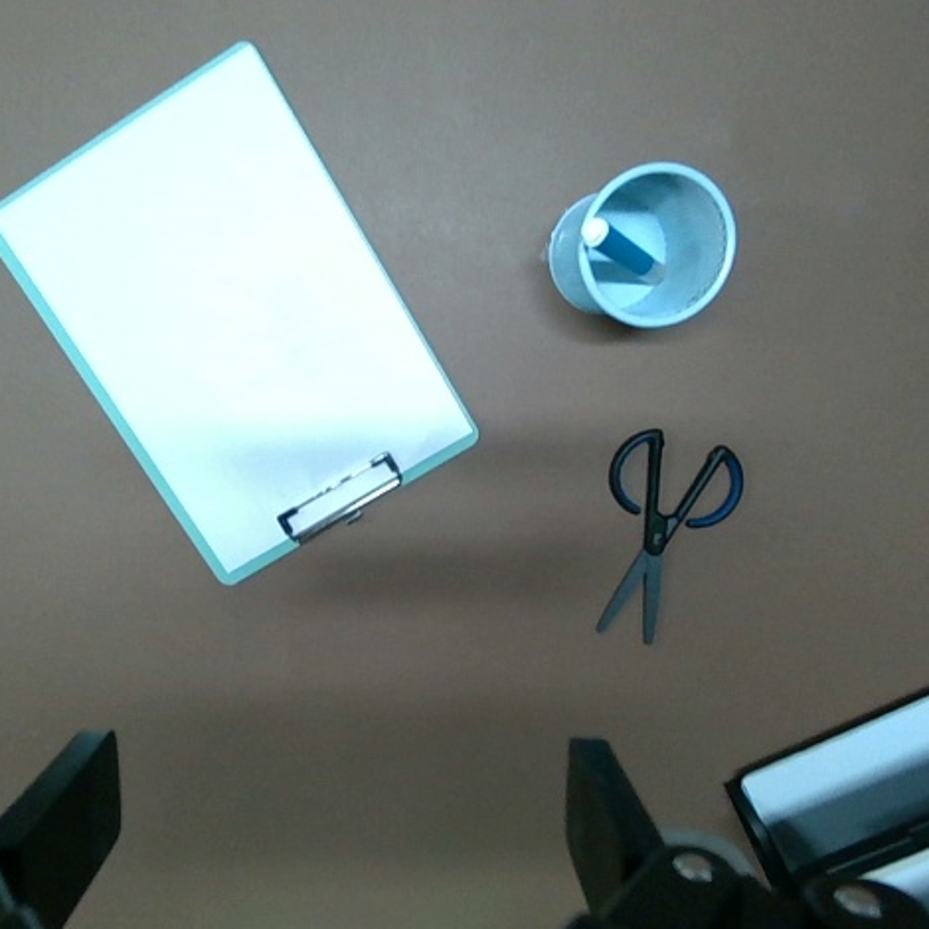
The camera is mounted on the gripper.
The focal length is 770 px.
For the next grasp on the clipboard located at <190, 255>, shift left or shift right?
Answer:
Left, no doubt.
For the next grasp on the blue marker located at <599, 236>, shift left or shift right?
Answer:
Right, no doubt.
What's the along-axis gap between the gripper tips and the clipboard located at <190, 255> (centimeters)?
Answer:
38.4 cm in the pointing direction.
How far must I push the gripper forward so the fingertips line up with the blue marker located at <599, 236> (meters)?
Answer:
Close to 0.274 m.
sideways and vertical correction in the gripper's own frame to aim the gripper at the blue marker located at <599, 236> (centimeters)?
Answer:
Move the gripper 12.3 cm to the right and 16.2 cm up.
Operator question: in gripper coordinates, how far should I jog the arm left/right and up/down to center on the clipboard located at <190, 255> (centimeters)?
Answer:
The sideways and vertical offset from the gripper's axis to the clipboard located at <190, 255> is 13.0 cm to the left and 16.9 cm up.
